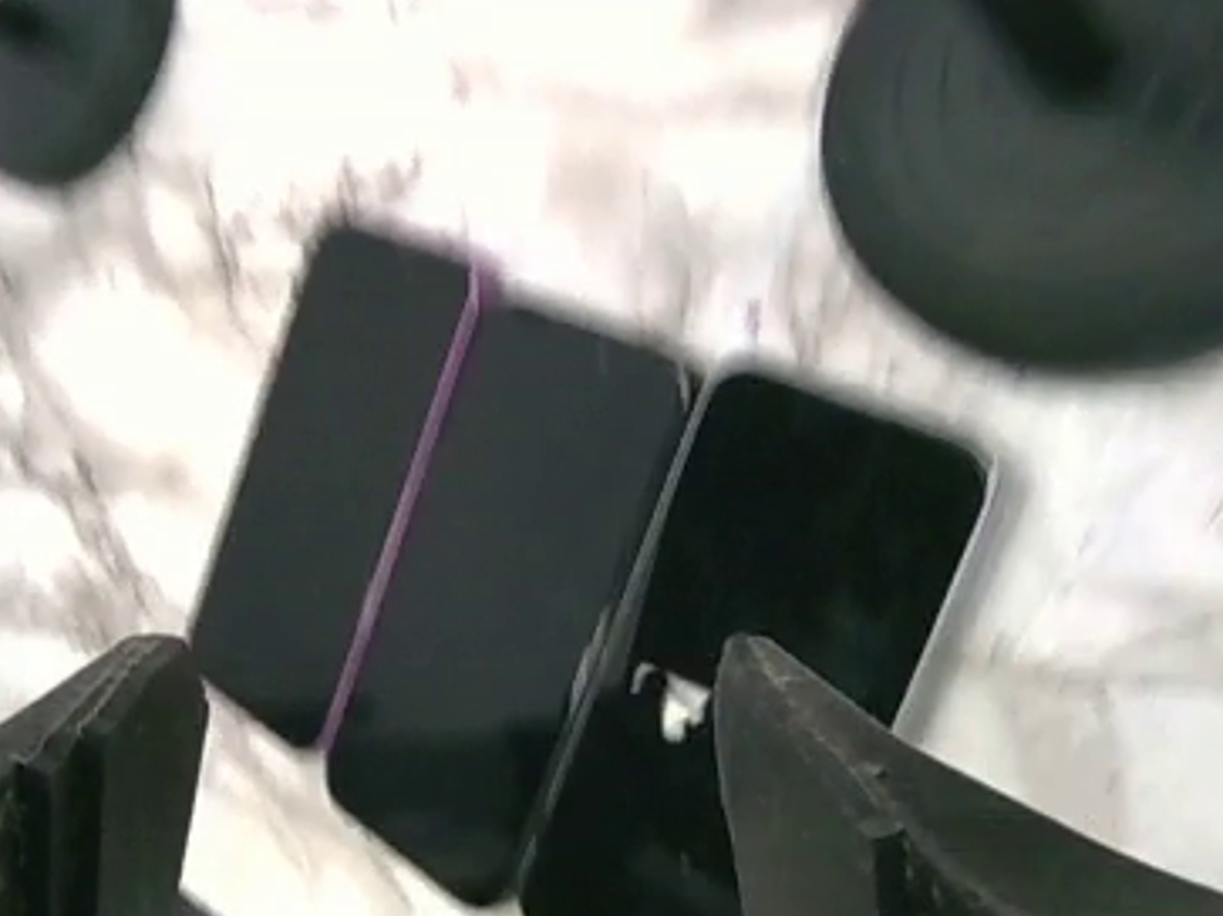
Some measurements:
<question>What would a ruler say the dark phone @ column 564, row 432 is, lengthwise? [cm] Round it. Don't use digits.</question>
<answer>Fourteen centimetres.</answer>
<question>Depth-wise, the dark phone @ column 564, row 432 or the black clamp holder @ column 1133, row 102: which comes first?</question>
<answer>The black clamp holder.</answer>
<question>How distant is the dark phone @ column 564, row 432 from the black clamp holder @ column 1133, row 102? [cm] Round it. Don't use digits.</question>
<answer>Fourteen centimetres.</answer>
